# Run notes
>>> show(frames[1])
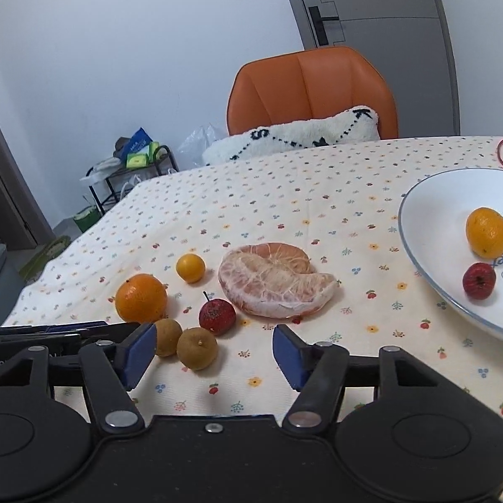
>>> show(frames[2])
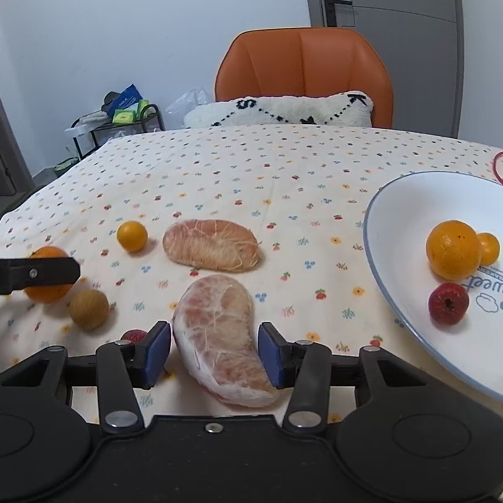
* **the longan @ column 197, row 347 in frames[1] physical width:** 1.1in
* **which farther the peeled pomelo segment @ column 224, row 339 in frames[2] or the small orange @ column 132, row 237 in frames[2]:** The small orange
